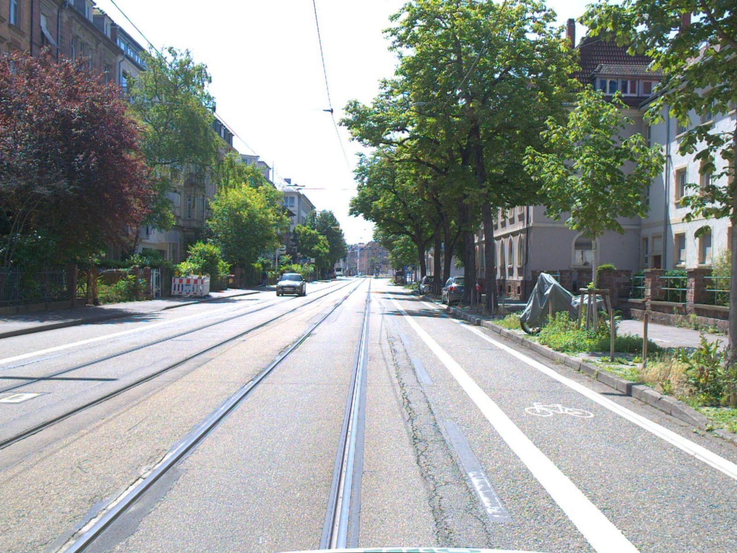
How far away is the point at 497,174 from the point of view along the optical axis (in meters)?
32.8

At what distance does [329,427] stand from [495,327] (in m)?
15.1

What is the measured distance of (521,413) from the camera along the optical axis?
8632mm

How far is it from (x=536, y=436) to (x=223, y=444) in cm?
303

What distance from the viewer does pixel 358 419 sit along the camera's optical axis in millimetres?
7942

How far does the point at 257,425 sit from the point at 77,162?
2064cm

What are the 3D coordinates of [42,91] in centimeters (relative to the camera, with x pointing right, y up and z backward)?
(-1070, 578, -2456)

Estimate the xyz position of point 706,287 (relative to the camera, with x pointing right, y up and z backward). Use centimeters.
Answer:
(923, -30, -2015)

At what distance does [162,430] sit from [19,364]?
6.17m

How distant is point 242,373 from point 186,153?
34.0m

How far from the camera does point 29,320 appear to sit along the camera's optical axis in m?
21.8

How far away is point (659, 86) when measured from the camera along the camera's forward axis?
35.6 ft

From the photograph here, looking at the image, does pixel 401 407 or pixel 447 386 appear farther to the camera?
pixel 447 386

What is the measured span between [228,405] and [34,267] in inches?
739

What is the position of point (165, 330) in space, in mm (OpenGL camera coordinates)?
(-5365, -1347, -19755)

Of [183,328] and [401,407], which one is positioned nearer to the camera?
[401,407]

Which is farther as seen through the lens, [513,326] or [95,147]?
[95,147]

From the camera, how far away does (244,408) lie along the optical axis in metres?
8.51

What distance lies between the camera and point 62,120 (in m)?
26.1

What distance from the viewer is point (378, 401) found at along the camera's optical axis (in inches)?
358

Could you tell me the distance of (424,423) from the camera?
7845 mm

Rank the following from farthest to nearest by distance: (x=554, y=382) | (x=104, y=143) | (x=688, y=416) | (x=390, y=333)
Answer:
(x=104, y=143) → (x=390, y=333) → (x=554, y=382) → (x=688, y=416)

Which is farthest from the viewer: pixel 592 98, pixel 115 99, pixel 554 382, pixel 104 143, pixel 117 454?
pixel 115 99
